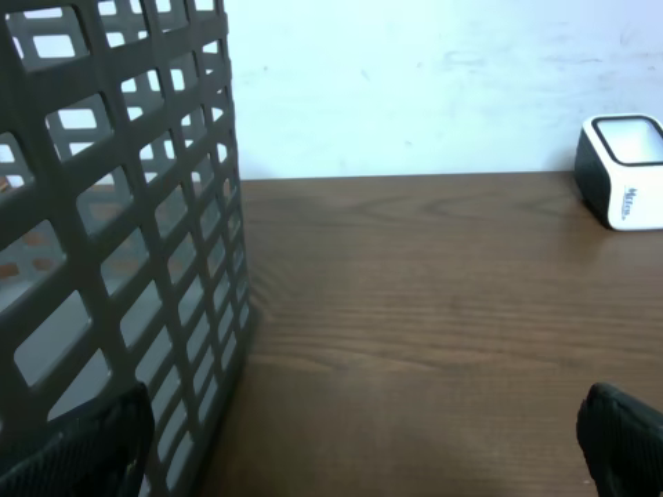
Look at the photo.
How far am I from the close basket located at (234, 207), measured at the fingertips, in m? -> Approximately 0.196 m
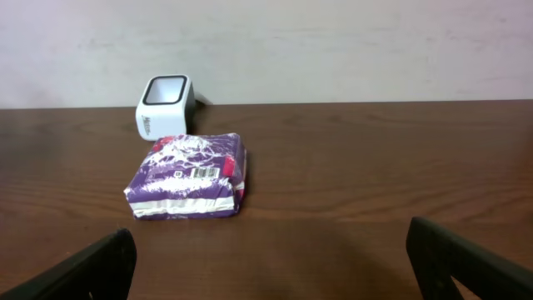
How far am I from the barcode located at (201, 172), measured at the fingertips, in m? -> Approximately 0.228 m
